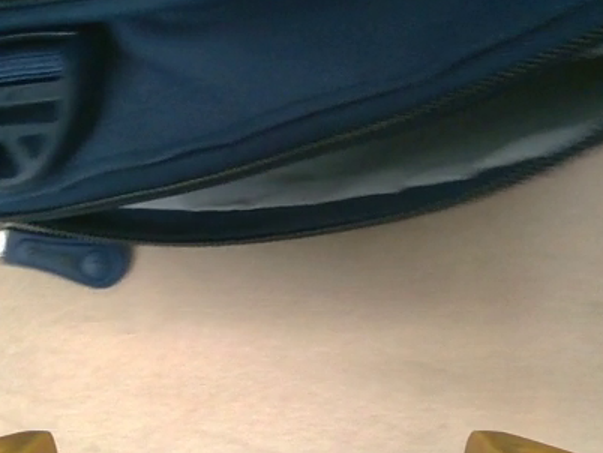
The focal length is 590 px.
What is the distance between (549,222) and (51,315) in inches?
5.09

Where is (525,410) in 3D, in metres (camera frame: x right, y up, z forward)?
(0.049, -0.041, 0.131)

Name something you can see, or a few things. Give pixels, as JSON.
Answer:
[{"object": "backpack", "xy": [275, 56]}]

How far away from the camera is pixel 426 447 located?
135mm

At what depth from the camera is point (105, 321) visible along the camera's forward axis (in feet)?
0.506

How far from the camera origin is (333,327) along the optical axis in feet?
0.463

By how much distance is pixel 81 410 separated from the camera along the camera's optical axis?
15.5 cm

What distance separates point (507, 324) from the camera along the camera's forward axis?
0.133 meters

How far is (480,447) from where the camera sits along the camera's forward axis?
0.089 metres

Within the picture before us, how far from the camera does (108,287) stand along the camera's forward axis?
0.154 meters

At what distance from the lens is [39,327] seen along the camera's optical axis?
15.9 cm

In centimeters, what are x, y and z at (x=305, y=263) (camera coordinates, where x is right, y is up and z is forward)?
(0.1, -0.9, 14.3)

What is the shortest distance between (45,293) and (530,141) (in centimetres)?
12.9

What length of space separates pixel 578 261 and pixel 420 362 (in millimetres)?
41
